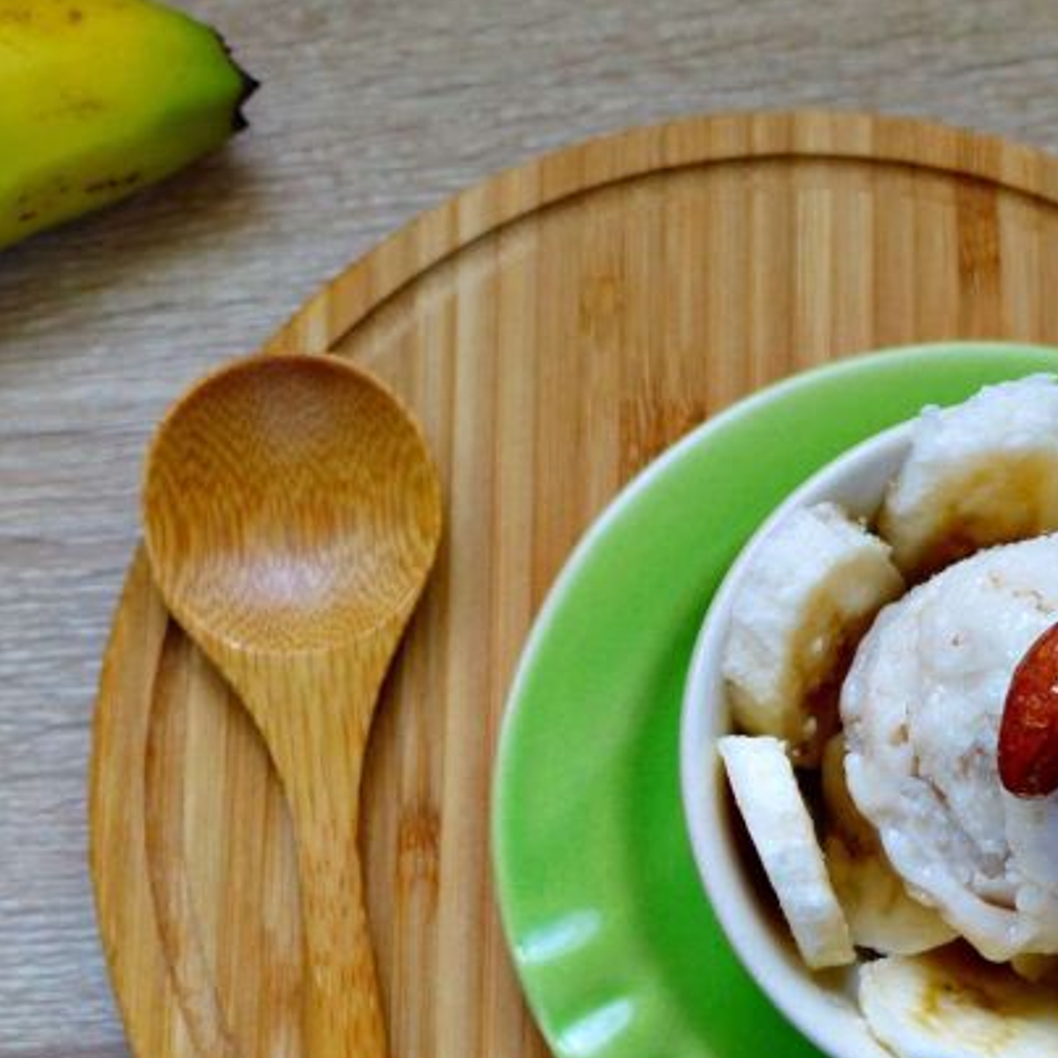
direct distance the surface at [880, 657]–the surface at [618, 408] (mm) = 77
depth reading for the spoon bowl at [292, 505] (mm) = 509
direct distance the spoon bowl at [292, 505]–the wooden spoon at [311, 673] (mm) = 26
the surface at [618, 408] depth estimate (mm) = 513
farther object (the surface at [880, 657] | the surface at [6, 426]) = surface at [6, 426]
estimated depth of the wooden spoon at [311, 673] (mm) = 504
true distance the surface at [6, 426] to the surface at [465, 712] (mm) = 93
